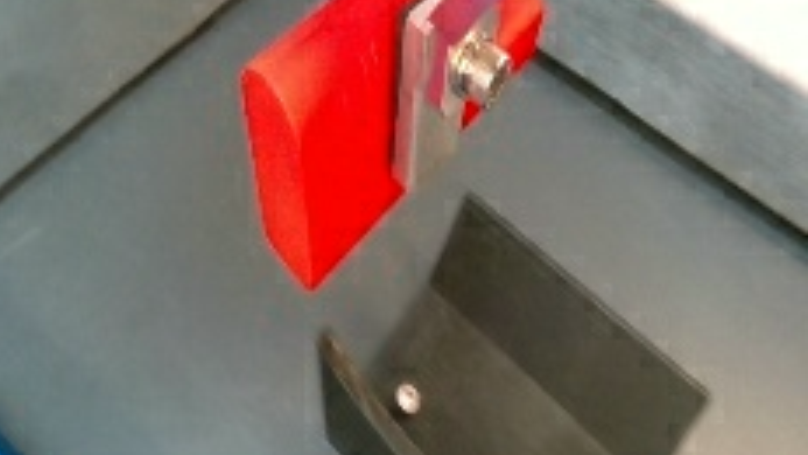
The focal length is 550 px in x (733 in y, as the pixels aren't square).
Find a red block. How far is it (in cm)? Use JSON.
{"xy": [320, 103], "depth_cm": 11.8}
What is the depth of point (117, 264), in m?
0.293
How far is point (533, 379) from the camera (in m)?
0.255
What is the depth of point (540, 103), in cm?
34.0
